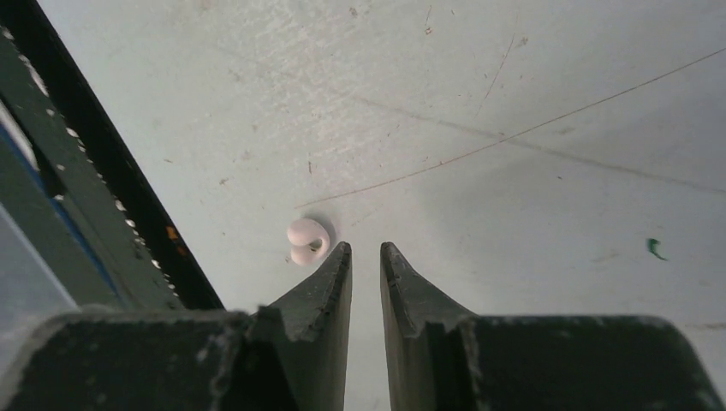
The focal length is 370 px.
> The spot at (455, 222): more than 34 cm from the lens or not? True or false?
false
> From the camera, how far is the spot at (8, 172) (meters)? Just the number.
0.266
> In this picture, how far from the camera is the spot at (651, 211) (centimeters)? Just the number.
15.0
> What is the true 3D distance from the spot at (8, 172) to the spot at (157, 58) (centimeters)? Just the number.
17.4
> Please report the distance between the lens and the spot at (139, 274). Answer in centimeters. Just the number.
27.1
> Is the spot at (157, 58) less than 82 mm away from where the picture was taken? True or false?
false
